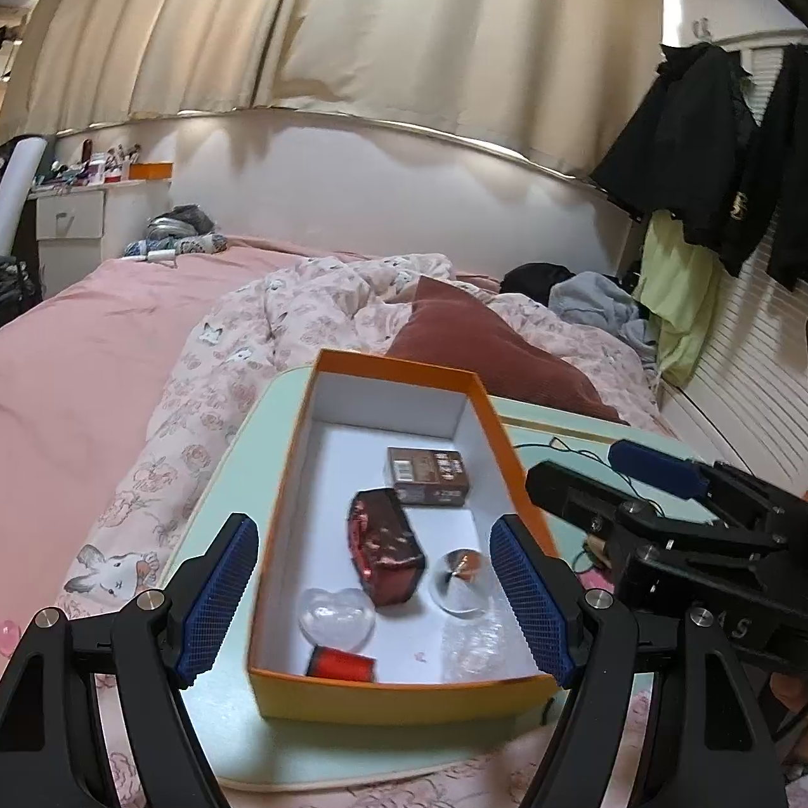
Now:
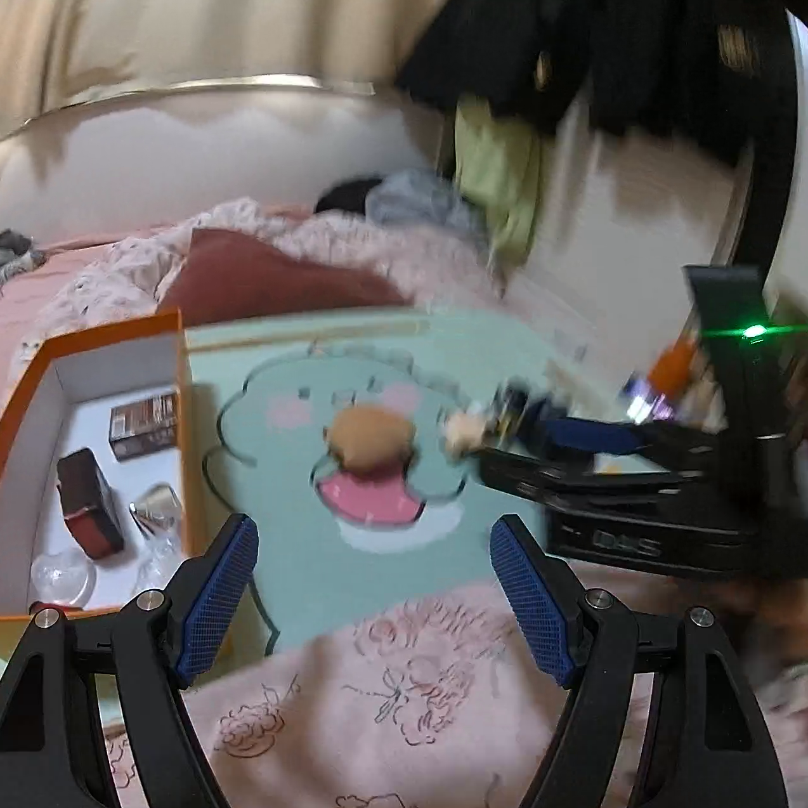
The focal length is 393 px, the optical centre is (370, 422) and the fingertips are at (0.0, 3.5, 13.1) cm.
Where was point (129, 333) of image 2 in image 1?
[414, 376]
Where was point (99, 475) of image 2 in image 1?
[406, 523]
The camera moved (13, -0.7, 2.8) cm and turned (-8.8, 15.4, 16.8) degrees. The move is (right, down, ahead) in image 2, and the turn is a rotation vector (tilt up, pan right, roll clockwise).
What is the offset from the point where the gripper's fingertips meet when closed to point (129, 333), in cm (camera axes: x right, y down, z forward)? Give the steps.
Match in image 1: (414, 376)
Lens distortion: too large to triangulate
Depth by eye ~ 26.4 cm
Right of the camera ~ -19.3 cm
Down from the camera ~ -7.1 cm
From the fingertips = (right, down, depth) - fingertips = (-19.3, -7.1, 26.4) - (0.0, 3.5, 13.1) = (-19.3, -10.6, 13.3) cm
Is that point where the fingertips would close? no
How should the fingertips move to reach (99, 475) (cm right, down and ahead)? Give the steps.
Match in image 1: (406, 523)
Lens distortion: too large to triangulate
Depth by eye ~ 18.5 cm
Right of the camera ~ -15.6 cm
Down from the camera ~ 3.1 cm
From the fingertips = (right, down, depth) - fingertips = (-15.6, 3.1, 18.5) - (0.0, 3.5, 13.1) = (-15.6, -0.4, 5.4) cm
Is that point where the fingertips would close? no
